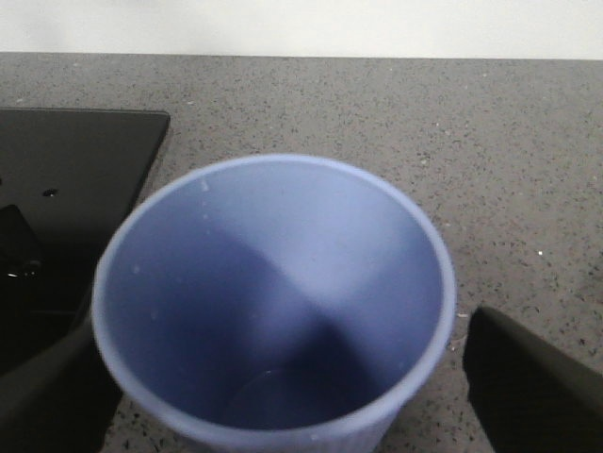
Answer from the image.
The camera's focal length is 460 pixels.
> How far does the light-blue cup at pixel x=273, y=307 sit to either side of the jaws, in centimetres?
About 1.1 cm left, I think.
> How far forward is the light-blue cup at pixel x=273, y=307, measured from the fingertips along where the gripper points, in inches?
About 1.7 in along the axis.
